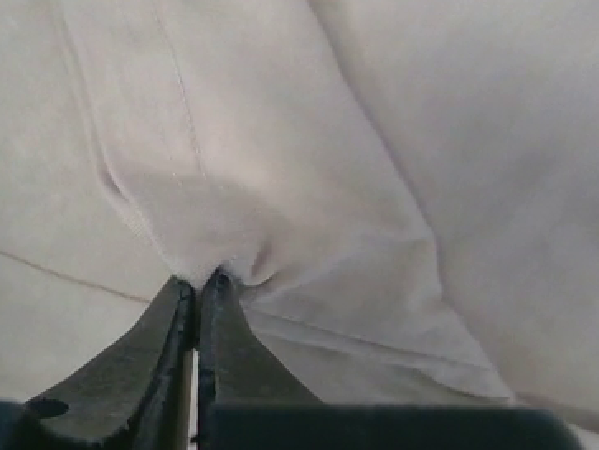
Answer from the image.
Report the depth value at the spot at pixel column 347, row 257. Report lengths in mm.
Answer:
160 mm.
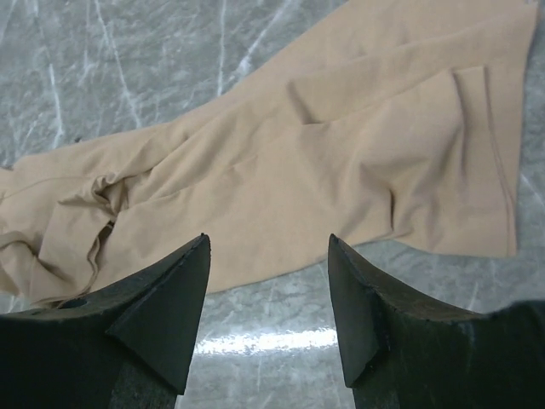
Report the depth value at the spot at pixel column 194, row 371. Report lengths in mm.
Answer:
333 mm.
